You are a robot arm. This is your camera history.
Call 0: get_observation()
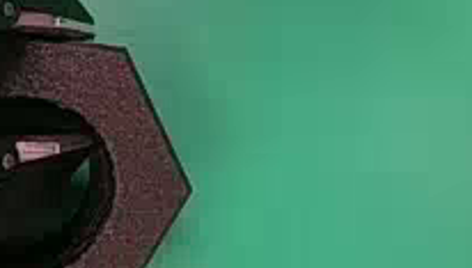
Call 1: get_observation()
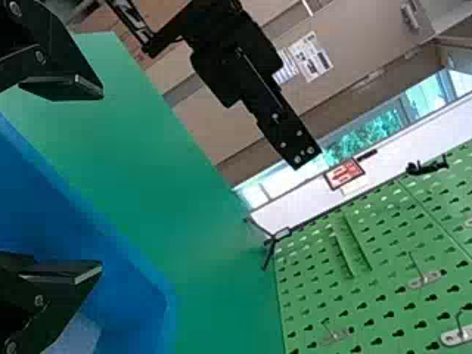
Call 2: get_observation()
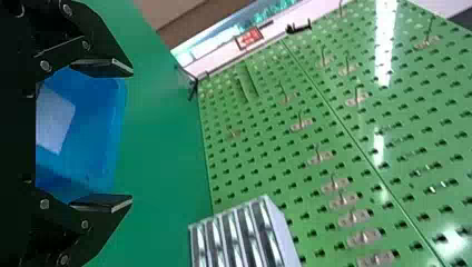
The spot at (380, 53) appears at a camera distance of 34.4 in.
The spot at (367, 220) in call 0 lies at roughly 10.1 in from the camera.
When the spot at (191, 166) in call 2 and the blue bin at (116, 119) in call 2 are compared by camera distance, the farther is the spot at (191, 166) in call 2.
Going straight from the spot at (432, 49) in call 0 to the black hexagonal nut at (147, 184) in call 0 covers 7.7 in.
